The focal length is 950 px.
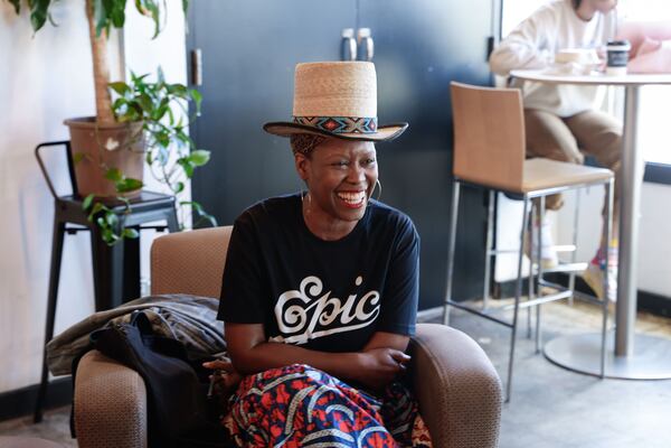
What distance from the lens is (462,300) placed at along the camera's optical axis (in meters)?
4.46

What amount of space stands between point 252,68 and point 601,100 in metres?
1.80

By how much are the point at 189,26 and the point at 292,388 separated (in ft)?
6.11

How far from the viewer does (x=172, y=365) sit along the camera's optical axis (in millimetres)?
1945

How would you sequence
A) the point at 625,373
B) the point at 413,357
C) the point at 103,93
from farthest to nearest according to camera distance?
the point at 625,373
the point at 103,93
the point at 413,357

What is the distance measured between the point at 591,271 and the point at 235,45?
1692mm

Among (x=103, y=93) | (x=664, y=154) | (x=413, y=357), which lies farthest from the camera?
(x=664, y=154)

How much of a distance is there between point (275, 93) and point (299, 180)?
1.18ft

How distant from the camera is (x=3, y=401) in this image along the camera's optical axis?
315 cm

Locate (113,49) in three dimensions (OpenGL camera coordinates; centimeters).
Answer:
(-74, 58, -316)

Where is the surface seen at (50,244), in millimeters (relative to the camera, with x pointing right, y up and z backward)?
(-947, -69, -3166)

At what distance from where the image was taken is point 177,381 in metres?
1.92

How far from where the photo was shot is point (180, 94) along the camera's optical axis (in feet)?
9.62

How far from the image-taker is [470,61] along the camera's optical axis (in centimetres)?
413

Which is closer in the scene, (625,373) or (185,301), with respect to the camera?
(185,301)

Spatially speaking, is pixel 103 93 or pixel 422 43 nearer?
pixel 103 93

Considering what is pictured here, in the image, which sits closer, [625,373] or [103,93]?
[103,93]

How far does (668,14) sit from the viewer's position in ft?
14.1

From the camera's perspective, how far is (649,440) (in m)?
3.07

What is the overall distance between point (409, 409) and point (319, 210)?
0.46 metres

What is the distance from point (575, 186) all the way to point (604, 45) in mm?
749

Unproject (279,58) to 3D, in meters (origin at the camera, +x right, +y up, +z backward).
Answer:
(-0.21, 0.61, -3.52)

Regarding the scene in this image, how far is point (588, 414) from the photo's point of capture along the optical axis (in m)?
3.28
